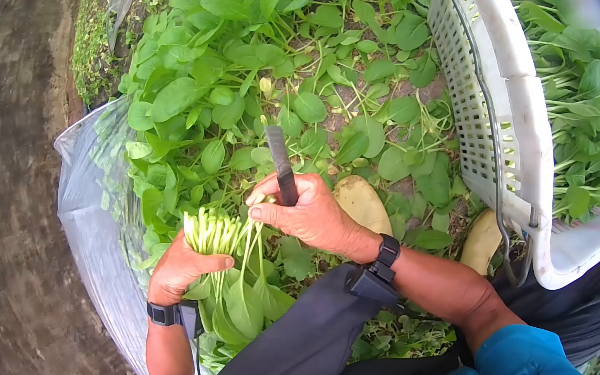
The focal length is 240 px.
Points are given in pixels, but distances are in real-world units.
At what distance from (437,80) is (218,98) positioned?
1.344 ft

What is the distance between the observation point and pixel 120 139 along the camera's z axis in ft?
2.847

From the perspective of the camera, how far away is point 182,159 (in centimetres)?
59.6

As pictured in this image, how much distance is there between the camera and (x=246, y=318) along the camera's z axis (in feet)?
1.001

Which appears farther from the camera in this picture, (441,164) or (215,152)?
(215,152)

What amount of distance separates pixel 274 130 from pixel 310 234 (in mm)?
126

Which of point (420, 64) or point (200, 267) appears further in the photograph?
point (420, 64)

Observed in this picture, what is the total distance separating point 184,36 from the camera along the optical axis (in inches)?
12.84

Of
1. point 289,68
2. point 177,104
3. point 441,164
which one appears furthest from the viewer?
point 289,68

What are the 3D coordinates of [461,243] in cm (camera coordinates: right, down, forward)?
(35.0, 12.0, 41.5)

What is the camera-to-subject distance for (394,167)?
0.402 metres

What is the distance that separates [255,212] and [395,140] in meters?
0.298

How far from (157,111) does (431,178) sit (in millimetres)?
517

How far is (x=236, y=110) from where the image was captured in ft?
1.490

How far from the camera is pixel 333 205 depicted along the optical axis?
281 mm

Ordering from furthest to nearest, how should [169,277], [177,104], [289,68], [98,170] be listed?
[98,170]
[289,68]
[177,104]
[169,277]

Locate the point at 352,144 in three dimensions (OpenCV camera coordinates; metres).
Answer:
(0.098, -0.080, 0.432)

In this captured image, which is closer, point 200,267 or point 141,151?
point 200,267

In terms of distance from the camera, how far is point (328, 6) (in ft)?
1.268

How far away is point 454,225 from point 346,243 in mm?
304

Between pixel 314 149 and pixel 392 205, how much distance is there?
198 mm

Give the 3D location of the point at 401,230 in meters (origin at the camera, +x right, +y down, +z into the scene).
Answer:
(0.209, 0.089, 0.452)

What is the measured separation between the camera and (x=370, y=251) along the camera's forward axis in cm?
27.8
